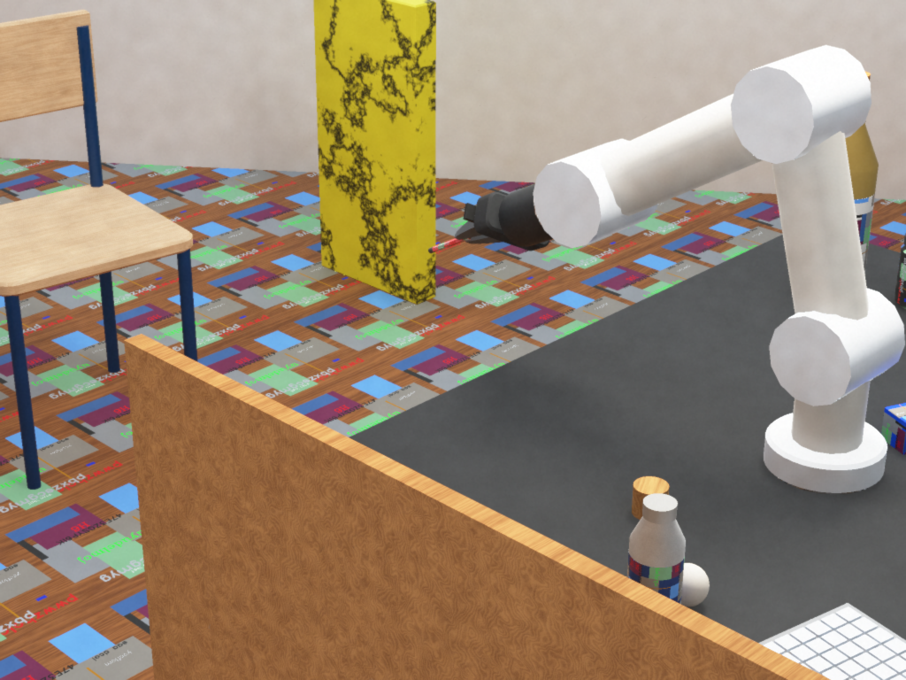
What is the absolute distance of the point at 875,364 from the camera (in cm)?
164.9

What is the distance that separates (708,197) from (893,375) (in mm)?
3020

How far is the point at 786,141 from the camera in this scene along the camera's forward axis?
1584 millimetres

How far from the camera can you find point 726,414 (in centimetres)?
184.4

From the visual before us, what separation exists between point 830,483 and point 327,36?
268.0 cm

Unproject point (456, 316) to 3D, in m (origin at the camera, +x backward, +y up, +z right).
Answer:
(-4.121, 0.059, 0.008)

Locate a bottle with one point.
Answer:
(658, 548)

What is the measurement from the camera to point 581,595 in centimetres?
119.2

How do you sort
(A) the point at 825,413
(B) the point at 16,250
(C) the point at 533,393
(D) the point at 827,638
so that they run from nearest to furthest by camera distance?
(D) the point at 827,638, (A) the point at 825,413, (C) the point at 533,393, (B) the point at 16,250

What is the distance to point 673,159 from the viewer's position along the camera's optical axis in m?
1.683

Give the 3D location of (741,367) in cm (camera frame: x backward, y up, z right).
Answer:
(-195.4, -3.2, 34.6)

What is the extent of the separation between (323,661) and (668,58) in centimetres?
359.5

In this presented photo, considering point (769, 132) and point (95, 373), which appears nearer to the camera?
point (769, 132)

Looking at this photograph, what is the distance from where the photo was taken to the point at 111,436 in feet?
11.641

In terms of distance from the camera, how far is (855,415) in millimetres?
1680

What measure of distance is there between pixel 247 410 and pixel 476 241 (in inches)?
25.64

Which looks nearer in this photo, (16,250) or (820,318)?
(820,318)

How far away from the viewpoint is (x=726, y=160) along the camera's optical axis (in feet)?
5.434
